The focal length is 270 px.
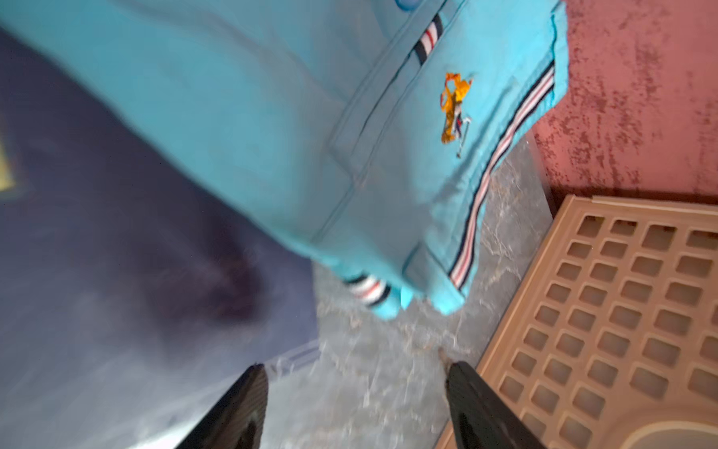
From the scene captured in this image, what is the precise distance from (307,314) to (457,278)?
0.07 meters

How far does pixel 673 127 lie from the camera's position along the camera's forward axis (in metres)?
0.18

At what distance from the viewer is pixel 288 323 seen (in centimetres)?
11.9

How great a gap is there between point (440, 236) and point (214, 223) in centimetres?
9.0

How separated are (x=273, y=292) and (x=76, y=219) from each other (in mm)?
64

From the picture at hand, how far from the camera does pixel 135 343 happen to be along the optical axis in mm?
90

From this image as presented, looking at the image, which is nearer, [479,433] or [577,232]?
[479,433]

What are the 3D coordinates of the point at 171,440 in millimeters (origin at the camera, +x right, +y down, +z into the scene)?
(-72, 78, 103)

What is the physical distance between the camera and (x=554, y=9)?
6.13 inches

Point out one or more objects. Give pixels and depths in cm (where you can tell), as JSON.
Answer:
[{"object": "orange embroidered logo", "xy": [454, 106], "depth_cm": 12.9}, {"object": "turquoise pants", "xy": [268, 132]}]

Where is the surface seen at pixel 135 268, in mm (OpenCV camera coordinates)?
(-72, 13, 86)

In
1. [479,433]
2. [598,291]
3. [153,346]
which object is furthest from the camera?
[598,291]

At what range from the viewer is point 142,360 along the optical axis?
92 millimetres

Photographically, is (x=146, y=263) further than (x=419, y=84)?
No

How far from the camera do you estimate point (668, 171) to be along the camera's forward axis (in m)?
0.20

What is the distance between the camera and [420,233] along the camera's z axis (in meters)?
0.11

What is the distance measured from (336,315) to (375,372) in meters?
0.05

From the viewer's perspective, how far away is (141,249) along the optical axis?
0.09 metres
